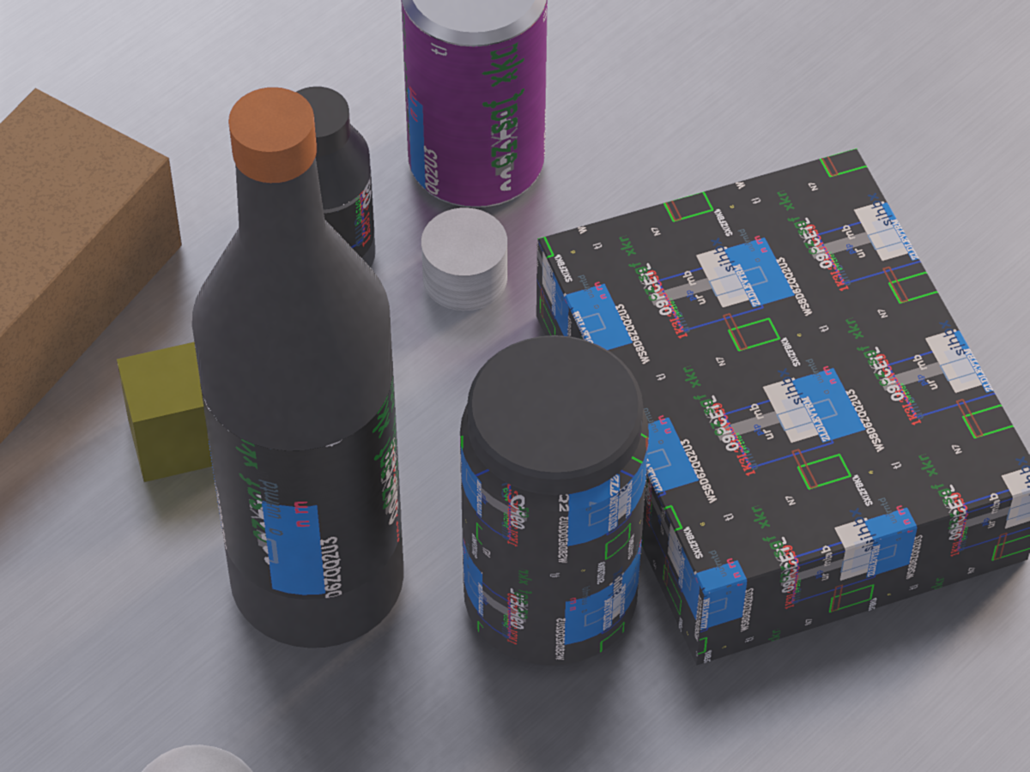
Depth of the jar located at (x=553, y=498) from the viewer? No need to be exact. Don't use digits.
One hundred thirteen centimetres.

Depth of the cylinder located at (x=464, y=259) from the viewer? No need to be exact. Don't use digits.
One hundred thirty-three centimetres.

Depth of the point at (x=51, y=355) from the viewer? No need to be exact. Don't use digits.
One hundred thirty centimetres.

Depth of the can located at (x=475, y=97) from the viewer? No need to be exact. Don't use digits.
One hundred thirty-one centimetres.

